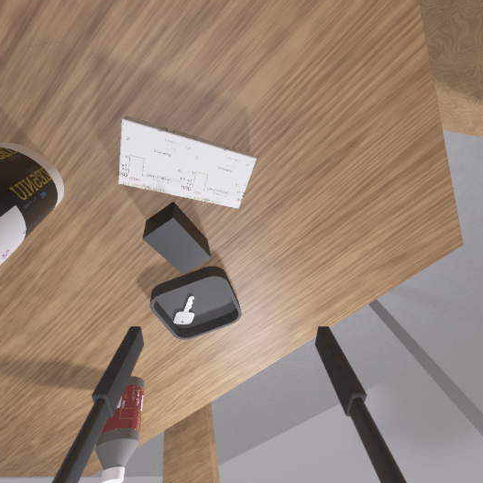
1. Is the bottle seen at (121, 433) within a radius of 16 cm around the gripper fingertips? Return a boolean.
False
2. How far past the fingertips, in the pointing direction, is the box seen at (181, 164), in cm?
11.4 cm.
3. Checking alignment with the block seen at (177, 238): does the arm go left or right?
Left.
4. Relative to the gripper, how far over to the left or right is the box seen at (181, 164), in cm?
Left by 4.3 cm.
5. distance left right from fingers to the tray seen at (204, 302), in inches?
Left by 1.5 in.
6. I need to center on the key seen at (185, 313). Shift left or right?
Left.
